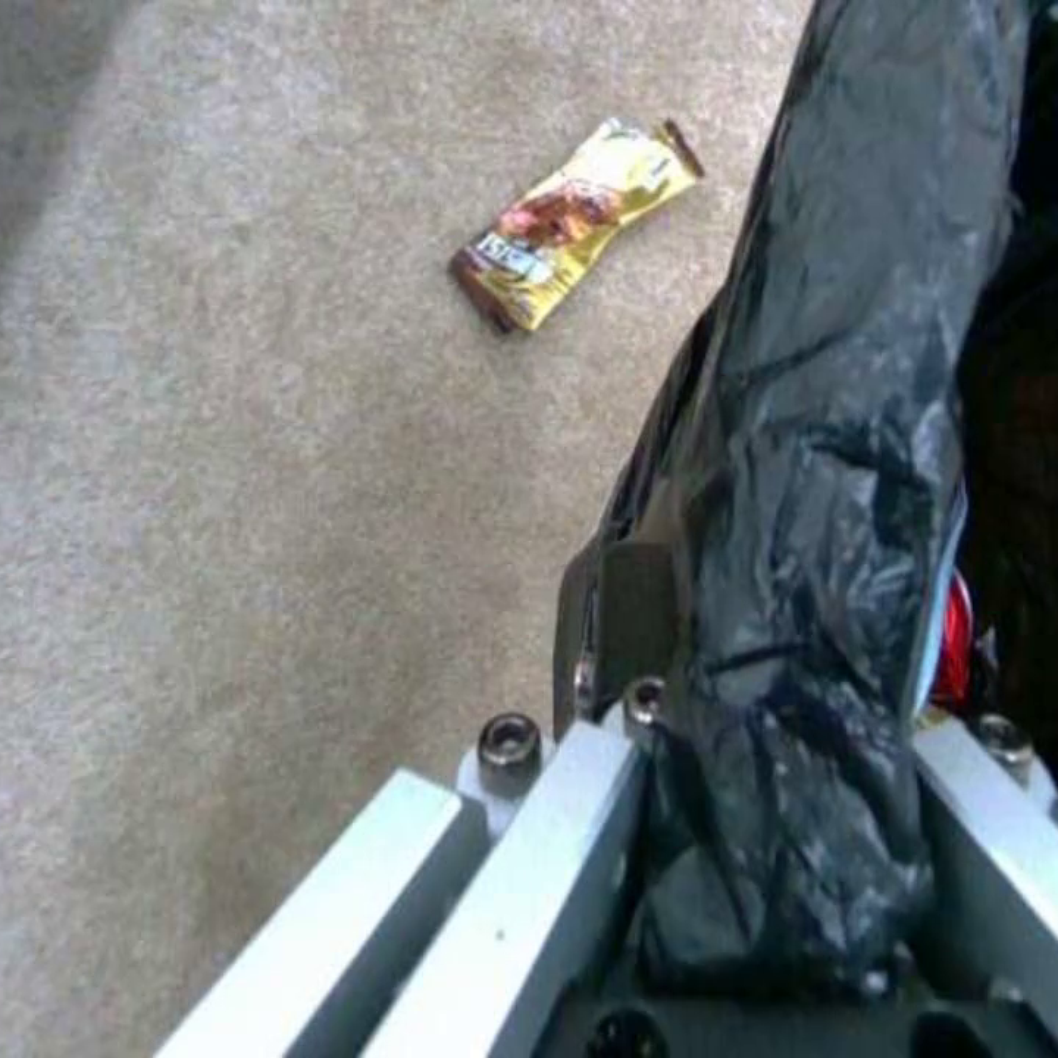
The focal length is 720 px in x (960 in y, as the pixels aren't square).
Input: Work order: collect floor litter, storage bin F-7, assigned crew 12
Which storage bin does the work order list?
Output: The work order lists storage bin F-7.
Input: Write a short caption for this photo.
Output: Gripper with black plastic above carpet
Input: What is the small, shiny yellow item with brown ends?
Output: A wrapped snack
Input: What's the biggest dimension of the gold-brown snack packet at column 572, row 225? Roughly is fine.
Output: ~198 mm
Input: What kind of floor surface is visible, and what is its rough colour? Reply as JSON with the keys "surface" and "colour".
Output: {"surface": "carpet", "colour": "beige"}
